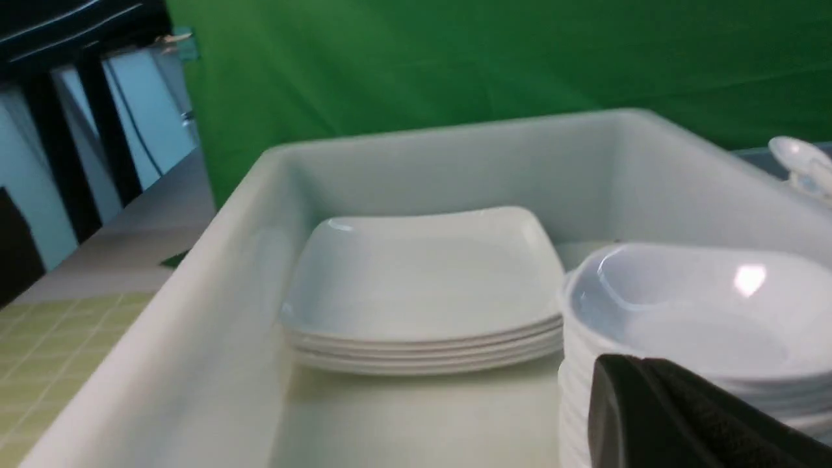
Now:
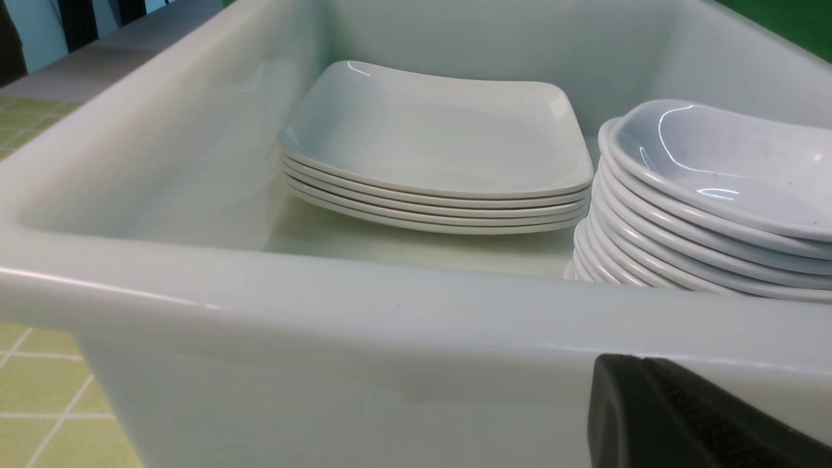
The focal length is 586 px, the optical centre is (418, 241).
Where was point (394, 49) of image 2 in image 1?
[373, 200]
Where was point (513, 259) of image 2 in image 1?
[513, 390]
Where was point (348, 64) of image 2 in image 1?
[331, 222]
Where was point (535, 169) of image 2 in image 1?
[519, 295]
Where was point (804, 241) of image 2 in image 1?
[743, 383]
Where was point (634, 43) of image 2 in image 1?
[586, 159]
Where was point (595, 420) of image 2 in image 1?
on the gripper
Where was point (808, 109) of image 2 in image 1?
[746, 214]
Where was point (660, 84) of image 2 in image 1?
[618, 190]
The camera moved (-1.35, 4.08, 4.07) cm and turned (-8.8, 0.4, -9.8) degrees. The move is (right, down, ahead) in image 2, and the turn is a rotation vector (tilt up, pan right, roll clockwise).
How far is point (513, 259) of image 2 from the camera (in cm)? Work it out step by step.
Match in image 1: (513, 390)
Lens distortion: small
With the camera's turn undone = (513, 390) rotated by (8.8, -0.4, 9.8) degrees = (488, 310)
Disparity in y = 310 - 259 = 51 px
Pixels from centre = 310 - 241 = 69 px
Depth = (focal length * move down - pixels from centre * move ahead) / disparity = (586 * 4.08 - 69 * 4.07) / 51 = (2390.88 - 280.83) / 51 = 2110.05 / 51 = 41.4 cm
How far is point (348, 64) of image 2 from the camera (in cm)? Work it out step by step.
Match in image 1: (331, 222)
Lens distortion: small
With the camera's turn undone = (331, 222) rotated by (8.8, -0.4, 9.8) degrees = (338, 116)
Disparity in y = 116 - 64 = 52 px
Pixels from centre = 116 - 241 = -125 px
Depth = (focal length * move down - pixels from centre * move ahead) / disparity = (586 * 4.08 - (-125) * 4.07) / 52 = (2390.88 - (-508.75)) / 52 = 2899.63 / 52 = 55.8 cm
